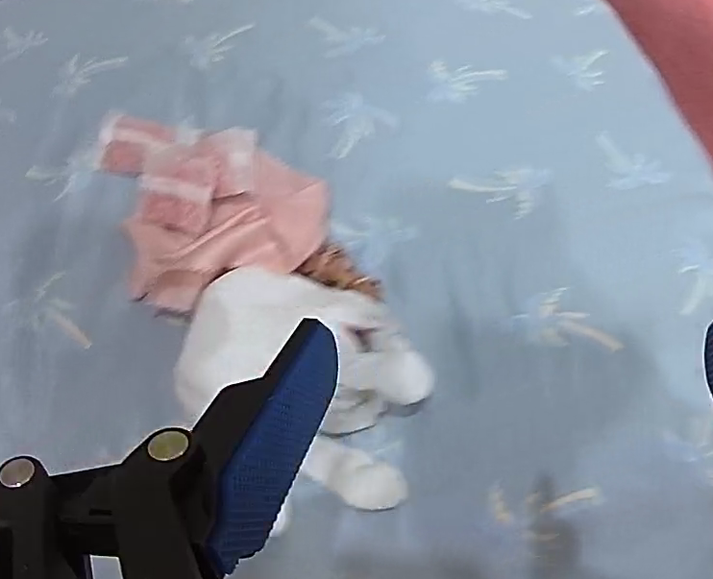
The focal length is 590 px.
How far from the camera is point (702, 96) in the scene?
412mm

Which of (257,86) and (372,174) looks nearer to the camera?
(372,174)

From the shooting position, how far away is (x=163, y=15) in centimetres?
37.4

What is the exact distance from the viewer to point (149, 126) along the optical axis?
0.314m

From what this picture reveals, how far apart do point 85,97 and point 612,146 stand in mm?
335

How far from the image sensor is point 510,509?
228 mm

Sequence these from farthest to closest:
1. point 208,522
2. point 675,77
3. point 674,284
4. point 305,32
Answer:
point 675,77 > point 305,32 > point 674,284 > point 208,522

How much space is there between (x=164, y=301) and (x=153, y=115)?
128 mm

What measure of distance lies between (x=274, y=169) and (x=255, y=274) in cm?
8.0

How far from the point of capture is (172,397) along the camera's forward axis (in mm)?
251

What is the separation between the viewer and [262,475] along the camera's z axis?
0.090 meters

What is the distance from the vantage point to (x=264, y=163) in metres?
0.311

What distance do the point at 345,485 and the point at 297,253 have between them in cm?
10.1

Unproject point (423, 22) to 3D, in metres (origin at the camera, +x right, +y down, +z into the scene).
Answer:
(0.041, -0.183, 0.377)

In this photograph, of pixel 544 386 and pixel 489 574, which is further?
pixel 544 386

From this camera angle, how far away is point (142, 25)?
36.9cm

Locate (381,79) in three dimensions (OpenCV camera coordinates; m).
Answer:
(0.013, -0.128, 0.347)
